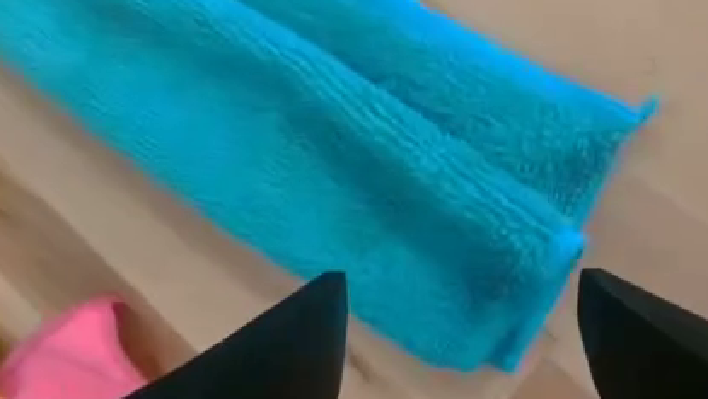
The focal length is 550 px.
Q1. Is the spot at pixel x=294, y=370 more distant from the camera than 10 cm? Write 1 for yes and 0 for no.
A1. 0

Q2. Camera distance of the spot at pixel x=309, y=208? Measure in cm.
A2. 16.9

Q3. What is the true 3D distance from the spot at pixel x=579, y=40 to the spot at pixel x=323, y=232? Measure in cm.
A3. 9.0

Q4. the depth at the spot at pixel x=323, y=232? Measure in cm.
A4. 16.8

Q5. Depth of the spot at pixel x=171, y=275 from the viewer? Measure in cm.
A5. 20.4

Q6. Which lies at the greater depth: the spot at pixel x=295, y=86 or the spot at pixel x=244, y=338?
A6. spot at pixel x=295, y=86

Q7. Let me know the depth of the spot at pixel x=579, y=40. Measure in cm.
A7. 13.4

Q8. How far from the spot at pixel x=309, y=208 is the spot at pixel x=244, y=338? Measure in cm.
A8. 9.4

